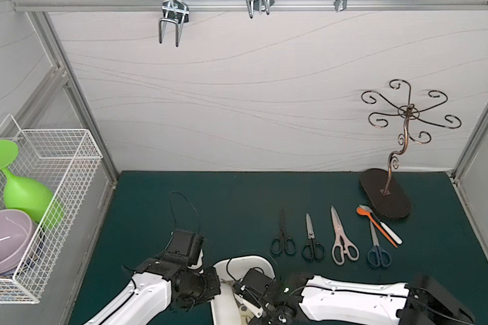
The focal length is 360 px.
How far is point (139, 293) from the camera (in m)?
0.557
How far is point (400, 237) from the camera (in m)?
1.068
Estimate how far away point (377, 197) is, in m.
1.157
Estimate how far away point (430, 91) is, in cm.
97.6
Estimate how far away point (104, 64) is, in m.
0.958
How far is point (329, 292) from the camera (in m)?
0.593
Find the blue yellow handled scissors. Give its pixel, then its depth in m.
(377, 256), 1.026 m
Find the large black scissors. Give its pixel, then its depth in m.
(285, 243), 1.060 m
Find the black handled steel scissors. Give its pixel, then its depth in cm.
(313, 250), 103.8 cm
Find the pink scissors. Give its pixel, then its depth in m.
(344, 248), 1.043 m
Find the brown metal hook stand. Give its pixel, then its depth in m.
(385, 190), 1.160 m
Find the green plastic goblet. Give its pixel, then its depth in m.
(19, 193), 0.650 m
